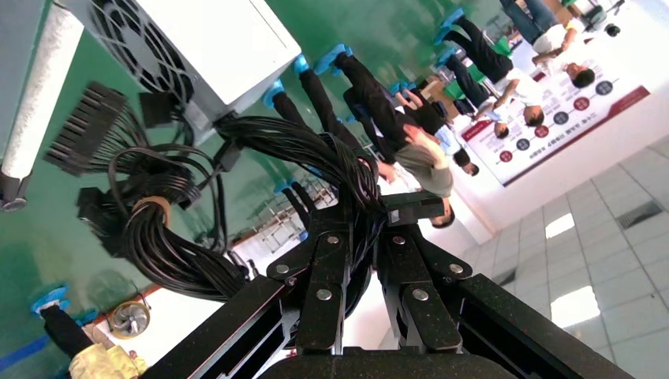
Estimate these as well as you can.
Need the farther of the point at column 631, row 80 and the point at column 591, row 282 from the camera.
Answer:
the point at column 631, row 80
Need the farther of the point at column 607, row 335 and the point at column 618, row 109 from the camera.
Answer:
the point at column 618, row 109
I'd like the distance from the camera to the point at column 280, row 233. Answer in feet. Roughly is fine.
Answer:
17 feet
